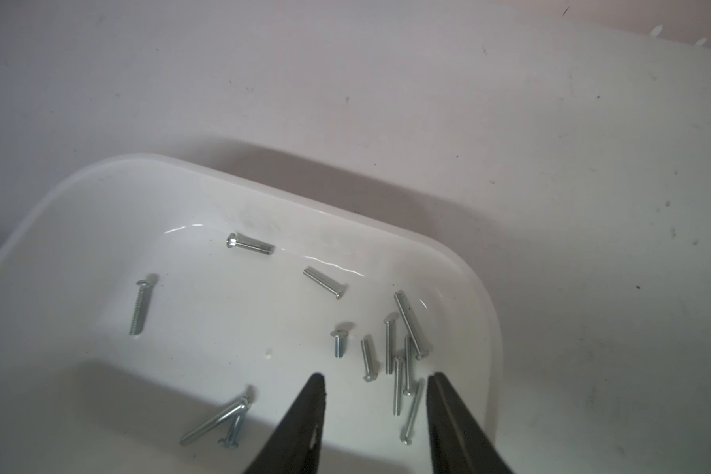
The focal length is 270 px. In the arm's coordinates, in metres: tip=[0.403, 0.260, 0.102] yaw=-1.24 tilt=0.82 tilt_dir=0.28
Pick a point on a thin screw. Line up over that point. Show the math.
Thin screw: at (407, 430)
Going straight down, the gripper lands at: (368, 366)
Error right in the picture ≈ 0.025 m
Error up in the picture ≈ -0.035 m
Picture right, in the arm's axes = (cos(yaw), sin(yaw)) = (cos(-1.24), sin(-1.24)) = (0.325, -0.946)
Picture up, in the arm's axes = (-sin(yaw), cos(yaw)) = (0.946, 0.325)
Move = error right × picture right + error up × picture up = 0.025 × (0.325, -0.946) + (-0.035) × (0.946, 0.325) = (-0.025, -0.035) m
New position = tip + move = (0.403, 0.260) + (-0.025, -0.035) = (0.378, 0.225) m
Distance to move = √((-0.025)² + (-0.035)²) = 0.043 m
Already lined up (within 0.02 m)? 0.043 ≥ 0.02, so no
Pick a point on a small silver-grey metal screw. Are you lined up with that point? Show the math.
Small silver-grey metal screw: at (370, 376)
Going straight down, the gripper lands at: (368, 366)
Error right in the picture ≈ 0.001 m
Error up in the picture ≈ -0.006 m
Picture right, in the arm's axes = (cos(yaw), sin(yaw)) = (cos(-1.24), sin(-1.24)) = (0.325, -0.946)
Picture up, in the arm's axes = (-sin(yaw), cos(yaw)) = (0.946, 0.325)
Move = error right × picture right + error up × picture up = 0.001 × (0.325, -0.946) + (-0.006) × (0.946, 0.325) = (-0.005, -0.003) m
New position = tip + move = (0.403, 0.260) + (-0.005, -0.003) = (0.398, 0.257) m
Distance to move = √((-0.005)² + (-0.003)²) = 0.006 m
Lined up (within 0.02 m)? 0.006 < 0.02, so yes
